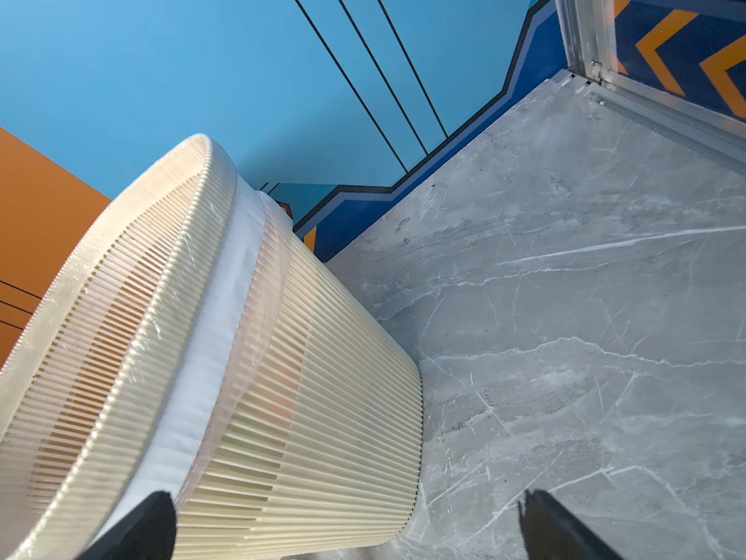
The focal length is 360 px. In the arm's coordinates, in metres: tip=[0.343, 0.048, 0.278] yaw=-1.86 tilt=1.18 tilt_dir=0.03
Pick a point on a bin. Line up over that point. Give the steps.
Bin: pixel (291, 410)
Going straight down, the gripper lands at: (551, 545)
Gap right in the picture ≈ -0.085 m
Gap up in the picture ≈ 0.060 m
Picture right, in the arm's axes = (cos(yaw), sin(yaw)) = (cos(-1.86), sin(-1.86)) = (-0.285, -0.958)
Picture up, in the arm's axes = (-sin(yaw), cos(yaw)) = (0.958, -0.285)
Move = gap right * picture right + gap up * picture up = -0.085 * (-0.285, -0.958) + 0.060 * (0.958, -0.285) = (0.082, 0.064) m
New position = tip + move = (0.343, 0.048) + (0.082, 0.064) = (0.425, 0.112) m
Distance to move = sqrt(0.082^2 + 0.064^2) = 0.104 m
Already lined up (within 0.02 m)? 0.104 >= 0.02, so no
